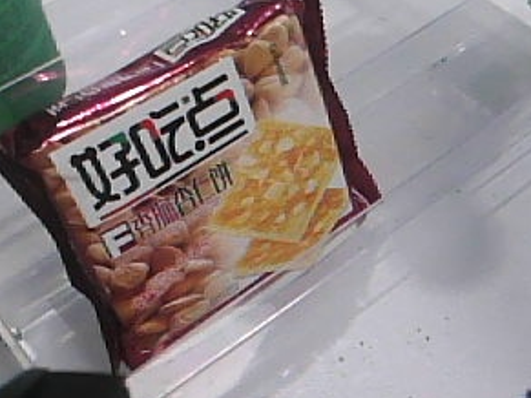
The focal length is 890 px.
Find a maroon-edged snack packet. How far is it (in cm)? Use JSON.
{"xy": [194, 176], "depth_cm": 35.7}
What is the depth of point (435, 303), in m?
0.421
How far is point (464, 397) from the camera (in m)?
0.392
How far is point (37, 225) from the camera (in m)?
0.460
